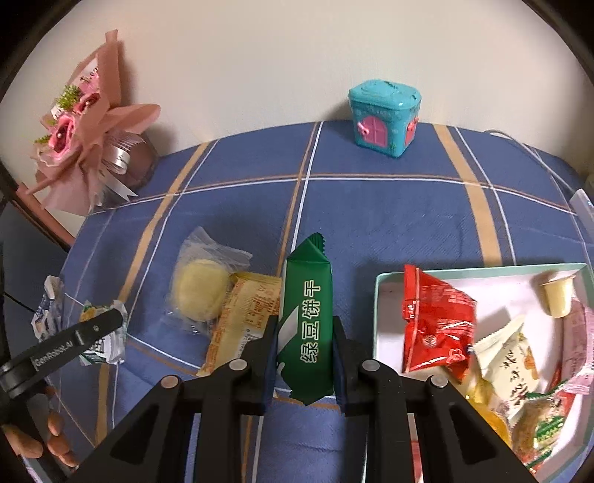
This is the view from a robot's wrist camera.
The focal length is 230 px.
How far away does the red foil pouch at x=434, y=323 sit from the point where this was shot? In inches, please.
4.7 inches
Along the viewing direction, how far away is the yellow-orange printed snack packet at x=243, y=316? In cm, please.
16.3 centimetres
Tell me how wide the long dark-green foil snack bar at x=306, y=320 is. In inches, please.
1.0 inches
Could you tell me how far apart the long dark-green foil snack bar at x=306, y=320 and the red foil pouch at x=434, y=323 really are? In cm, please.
8.1 centimetres
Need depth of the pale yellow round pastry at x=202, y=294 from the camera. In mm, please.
183 millimetres
